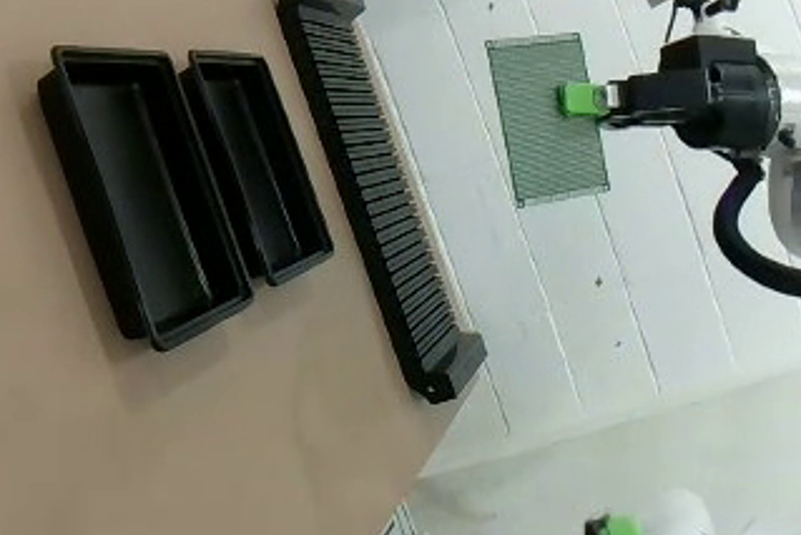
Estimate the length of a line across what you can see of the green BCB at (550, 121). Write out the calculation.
Real span ≈ 11.5 cm
Edge pixels: (535, 35), (564, 196)
Apparent span = √((564 − 535)² + (196 − 35)²) = 164 px
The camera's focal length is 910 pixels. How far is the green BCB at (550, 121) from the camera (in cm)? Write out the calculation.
Depth = focal length × real span / apparent span = 910 × 11.5 / 164 = 63.8 cm
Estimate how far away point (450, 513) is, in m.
2.249
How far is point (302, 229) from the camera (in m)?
0.776
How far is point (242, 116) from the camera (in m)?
0.753
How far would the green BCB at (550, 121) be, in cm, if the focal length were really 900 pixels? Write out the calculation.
Depth = focal length × real span / apparent span = 900 × 11.5 / 164 = 63.1 cm
